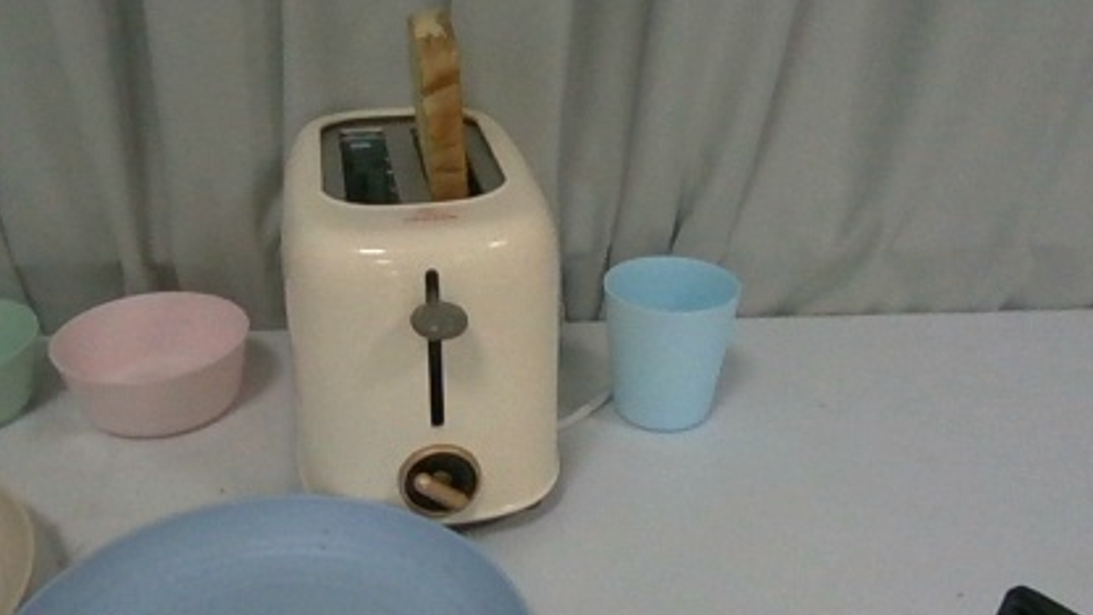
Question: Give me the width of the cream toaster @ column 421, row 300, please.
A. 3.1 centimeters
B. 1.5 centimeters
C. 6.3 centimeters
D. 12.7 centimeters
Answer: D

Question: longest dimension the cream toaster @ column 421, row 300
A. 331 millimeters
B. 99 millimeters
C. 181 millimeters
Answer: C

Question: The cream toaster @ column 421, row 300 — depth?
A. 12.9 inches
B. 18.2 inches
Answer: B

